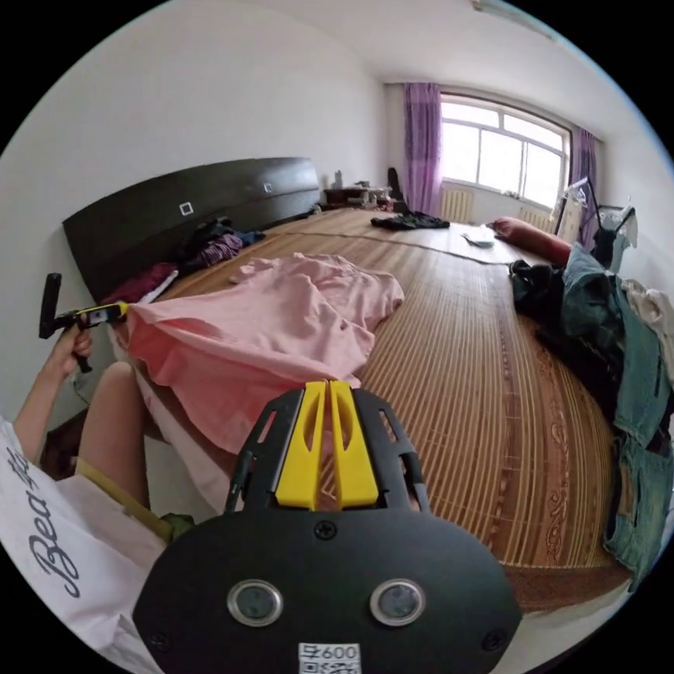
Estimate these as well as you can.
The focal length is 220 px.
(1) How far are the surface at <268, 212> and the surface at <425, 407> from each other? Answer in cm.
Solution: A straight line from the surface at <268, 212> to the surface at <425, 407> would be 269 centimeters long.
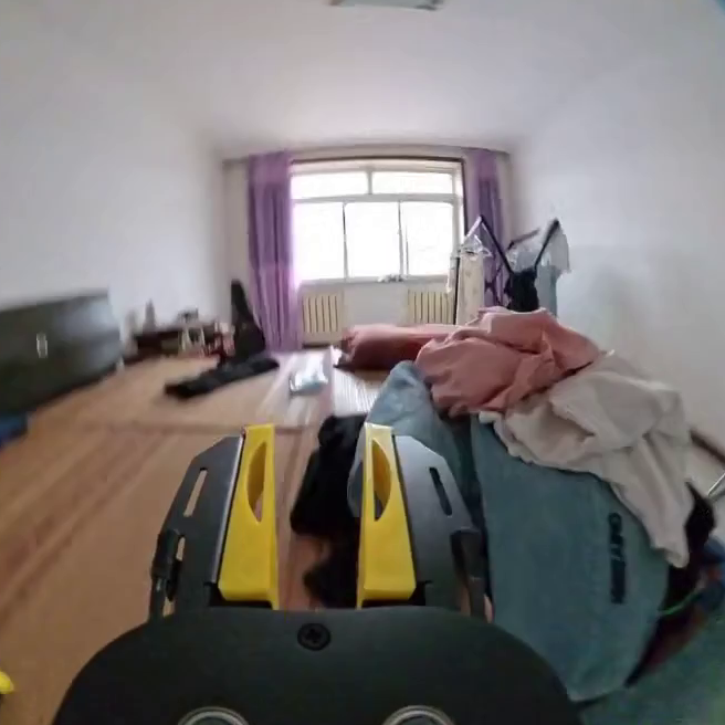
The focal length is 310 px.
(2) How far are the surface at <388, 203> and the surface at <234, 248> from each other? Answer in cm.
Solution: A straight line from the surface at <388, 203> to the surface at <234, 248> would be 311 centimeters long.
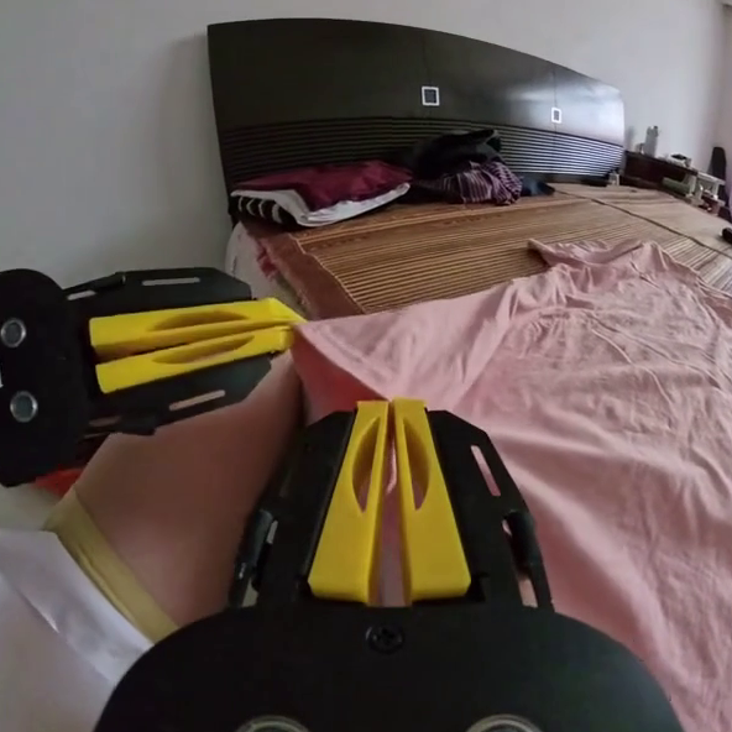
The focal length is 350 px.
(3) How far are the surface at <179, 97> and the surface at <631, 231> from each other? Answer in cm.
Solution: A straight line from the surface at <179, 97> to the surface at <631, 231> would be 200 centimeters long.
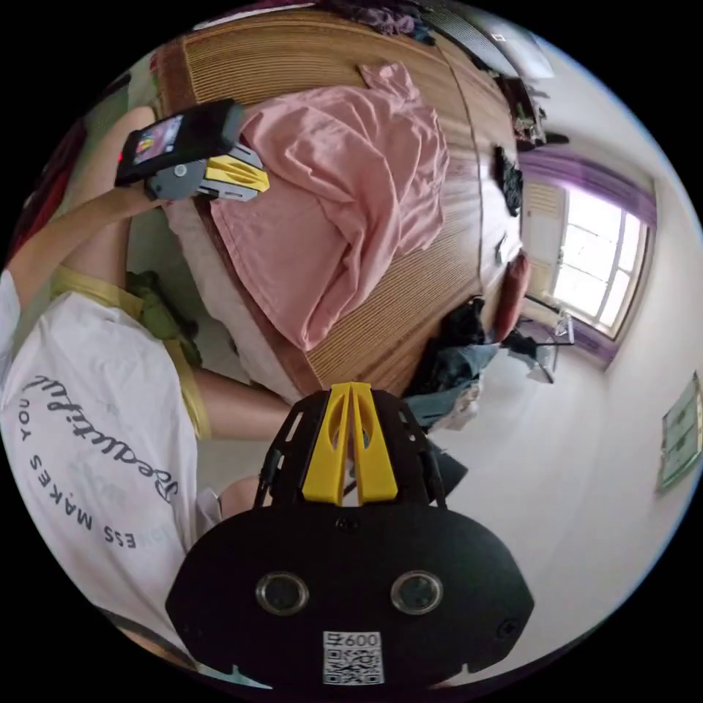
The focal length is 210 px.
(4) How far are the surface at <471, 304> and the surface at <472, 318> from each other? Answer in cm.
Solution: A straight line from the surface at <471, 304> to the surface at <472, 318> would be 6 centimeters long.
